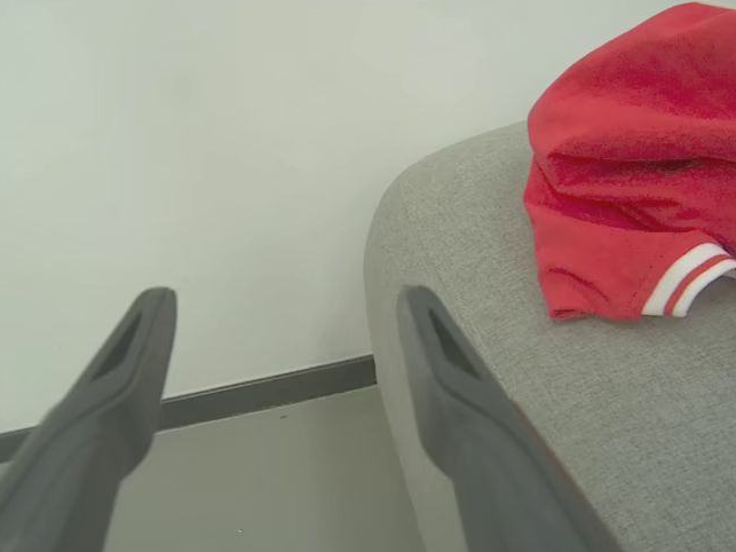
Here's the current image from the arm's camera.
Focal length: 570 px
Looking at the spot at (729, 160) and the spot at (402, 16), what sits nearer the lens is the spot at (729, 160).
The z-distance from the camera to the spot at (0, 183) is 19.7 in.
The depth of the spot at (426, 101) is 20.4 in.
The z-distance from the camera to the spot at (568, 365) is 10.0 in.
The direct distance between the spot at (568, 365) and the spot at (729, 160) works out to 4.1 in.
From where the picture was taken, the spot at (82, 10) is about 17.0 in away.
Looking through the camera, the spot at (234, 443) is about 26.7 in away.
